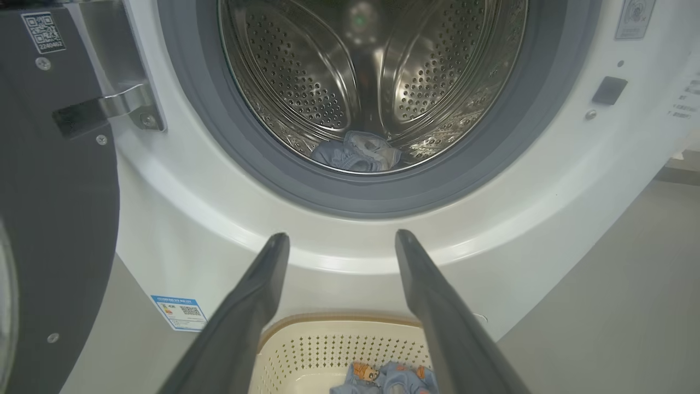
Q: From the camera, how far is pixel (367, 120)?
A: That's 56.4 centimetres.
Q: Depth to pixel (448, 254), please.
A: 33.2 centimetres from the camera.
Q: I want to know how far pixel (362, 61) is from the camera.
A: I'd say 49.1 centimetres.
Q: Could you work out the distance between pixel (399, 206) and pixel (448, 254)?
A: Roughly 9.5 centimetres in a straight line.
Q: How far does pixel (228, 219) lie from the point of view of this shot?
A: About 30.1 centimetres.
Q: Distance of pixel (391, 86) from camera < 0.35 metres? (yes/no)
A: No
